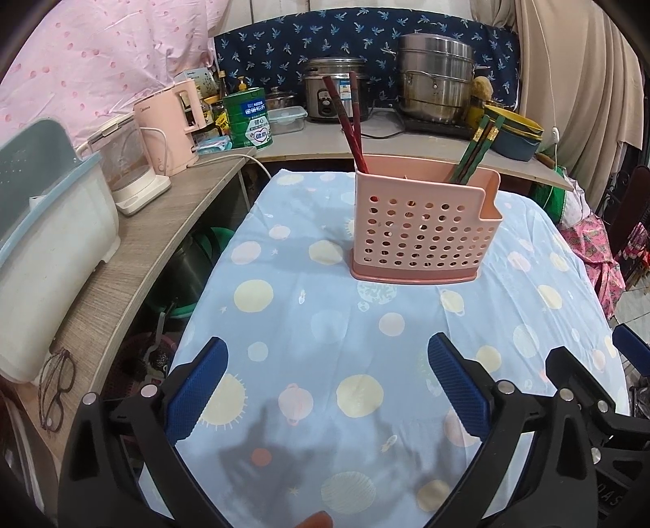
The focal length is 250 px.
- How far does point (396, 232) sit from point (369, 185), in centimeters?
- They're about 6.4 cm apart.
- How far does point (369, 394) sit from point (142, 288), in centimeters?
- They're about 31.7 cm apart.
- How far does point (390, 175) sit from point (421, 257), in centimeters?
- They're about 10.5 cm apart.
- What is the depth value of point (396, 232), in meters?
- It's 0.264 m away.
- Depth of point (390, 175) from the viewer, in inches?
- The camera is 10.9 in from point (390, 175).
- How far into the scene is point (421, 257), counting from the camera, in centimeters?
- That's 28.5 cm.
